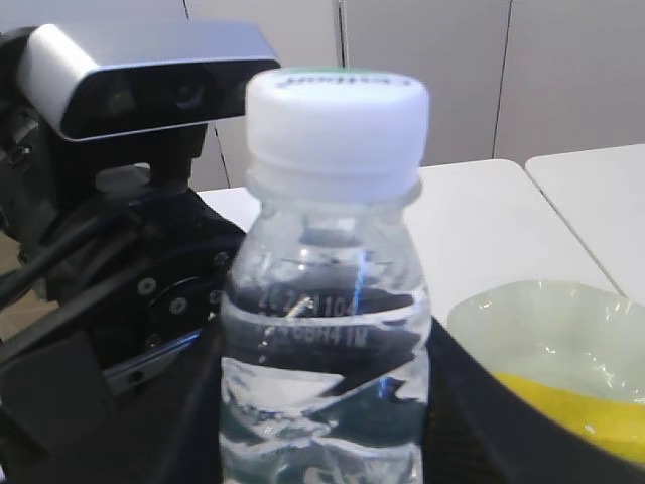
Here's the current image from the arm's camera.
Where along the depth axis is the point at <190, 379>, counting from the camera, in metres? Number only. 0.09
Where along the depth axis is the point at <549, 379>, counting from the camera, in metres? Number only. 0.45
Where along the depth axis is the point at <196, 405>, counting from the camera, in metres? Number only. 0.08
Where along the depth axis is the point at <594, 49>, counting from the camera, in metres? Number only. 1.24
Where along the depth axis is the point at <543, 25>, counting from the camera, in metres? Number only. 1.22
